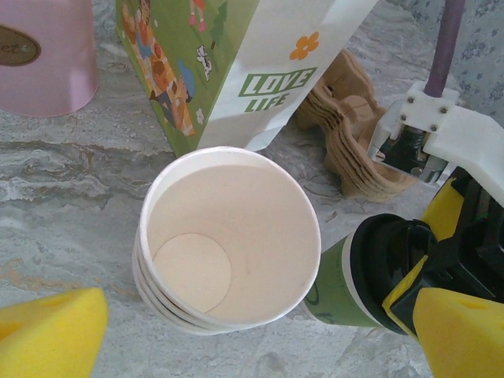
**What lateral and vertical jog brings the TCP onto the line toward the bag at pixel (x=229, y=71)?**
Left by 0.021 m, then up by 0.054 m.

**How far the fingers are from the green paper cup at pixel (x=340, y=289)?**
0.179 m.

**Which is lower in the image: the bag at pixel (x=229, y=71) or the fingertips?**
The fingertips.

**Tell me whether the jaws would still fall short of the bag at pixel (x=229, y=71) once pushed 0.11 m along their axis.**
Yes.

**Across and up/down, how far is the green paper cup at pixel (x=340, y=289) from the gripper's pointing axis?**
Right by 0.067 m, then down by 0.111 m.

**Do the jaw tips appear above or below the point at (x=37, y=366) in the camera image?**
Above.

